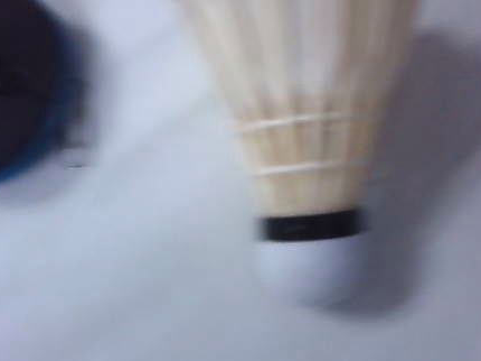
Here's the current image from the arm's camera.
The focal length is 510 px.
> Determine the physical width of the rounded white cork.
1.0 inches
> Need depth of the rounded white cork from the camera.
4.8 inches
